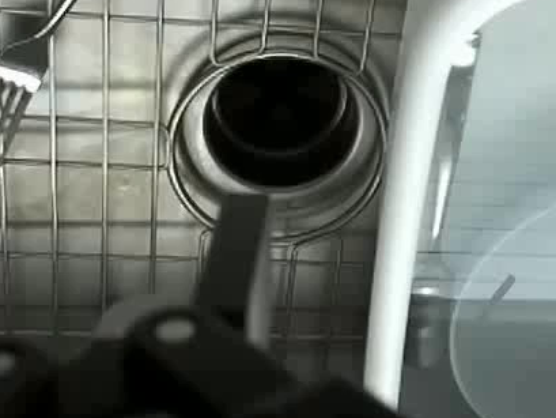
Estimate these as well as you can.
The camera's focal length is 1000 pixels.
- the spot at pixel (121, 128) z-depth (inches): 21.6
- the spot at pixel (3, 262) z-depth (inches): 23.2
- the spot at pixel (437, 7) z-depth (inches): 13.6
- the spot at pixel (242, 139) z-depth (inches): 22.6
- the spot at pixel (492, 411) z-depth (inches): 23.4
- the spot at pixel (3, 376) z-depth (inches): 4.3
